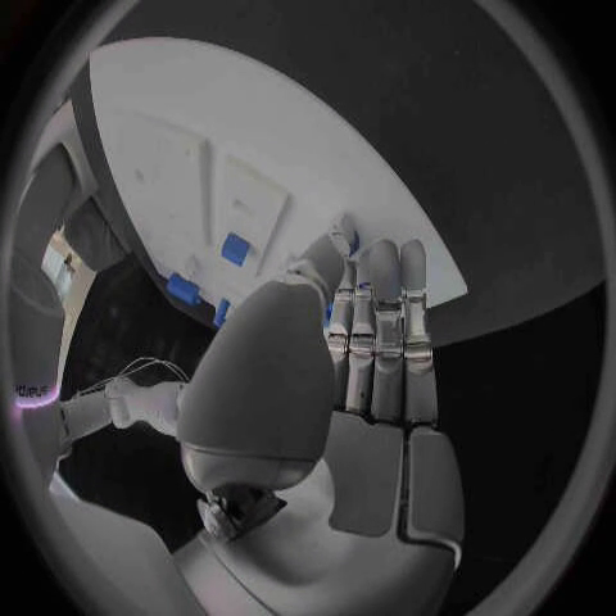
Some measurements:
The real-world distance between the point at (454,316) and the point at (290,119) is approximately 0.21 metres.
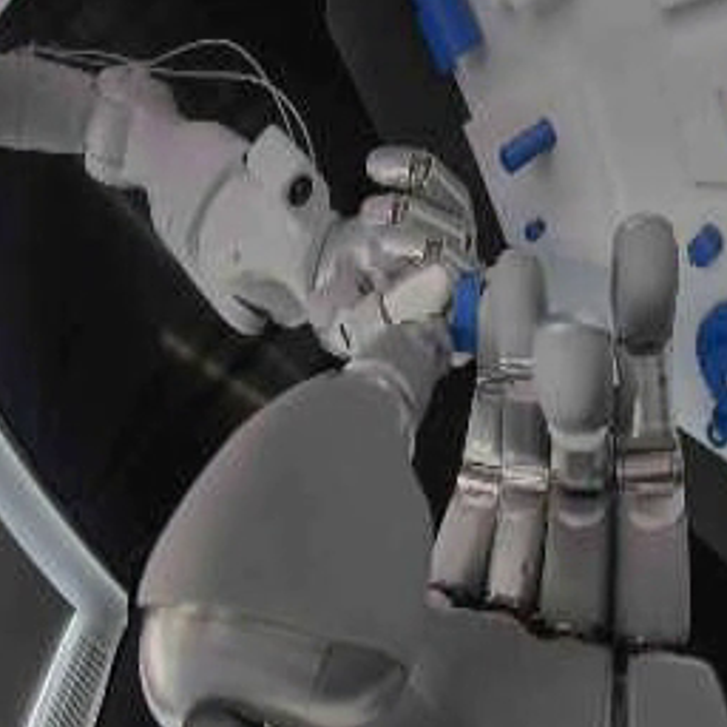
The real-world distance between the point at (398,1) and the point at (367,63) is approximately 0.19 metres.
